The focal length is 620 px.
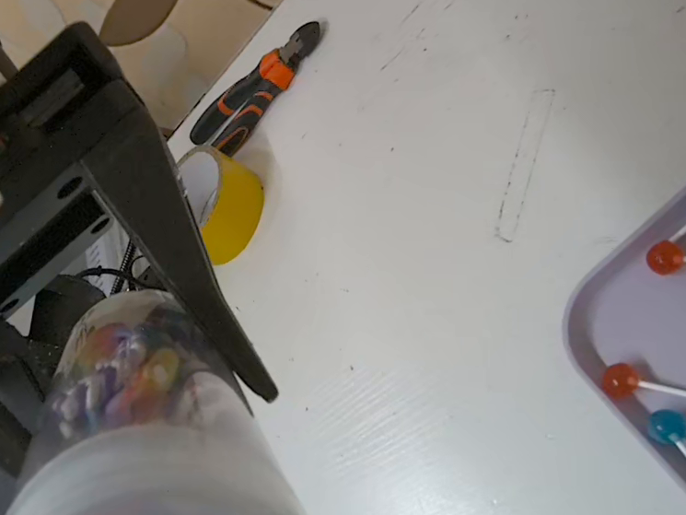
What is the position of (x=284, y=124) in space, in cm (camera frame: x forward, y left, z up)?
(54.4, 5.4, 10.6)

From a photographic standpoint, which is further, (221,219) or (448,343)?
(221,219)

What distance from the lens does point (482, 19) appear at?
0.46m

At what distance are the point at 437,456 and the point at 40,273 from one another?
271 millimetres

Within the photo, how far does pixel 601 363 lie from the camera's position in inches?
13.41

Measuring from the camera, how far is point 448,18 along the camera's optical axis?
47.1cm

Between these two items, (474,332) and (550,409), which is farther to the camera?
(474,332)

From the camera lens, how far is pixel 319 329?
45.2 centimetres

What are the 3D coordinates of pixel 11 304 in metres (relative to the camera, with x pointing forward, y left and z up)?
(0.164, 0.097, -0.013)

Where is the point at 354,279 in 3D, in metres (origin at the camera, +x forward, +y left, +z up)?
(0.448, -0.004, -0.015)

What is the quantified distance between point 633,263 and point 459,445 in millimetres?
120

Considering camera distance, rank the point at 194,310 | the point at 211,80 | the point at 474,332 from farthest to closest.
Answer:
1. the point at 211,80
2. the point at 474,332
3. the point at 194,310

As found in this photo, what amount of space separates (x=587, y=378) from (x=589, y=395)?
0.01 m

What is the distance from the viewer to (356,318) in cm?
43.6

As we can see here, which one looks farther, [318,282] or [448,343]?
[318,282]

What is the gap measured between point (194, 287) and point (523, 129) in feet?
1.02

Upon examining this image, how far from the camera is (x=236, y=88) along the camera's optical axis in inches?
22.70

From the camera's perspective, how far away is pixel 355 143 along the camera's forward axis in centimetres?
48.7

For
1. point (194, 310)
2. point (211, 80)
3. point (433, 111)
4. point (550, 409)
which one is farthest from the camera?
point (211, 80)

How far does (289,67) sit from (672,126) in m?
0.30

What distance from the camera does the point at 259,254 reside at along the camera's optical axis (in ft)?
1.69

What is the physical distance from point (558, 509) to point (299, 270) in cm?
22.4

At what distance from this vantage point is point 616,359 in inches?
13.33
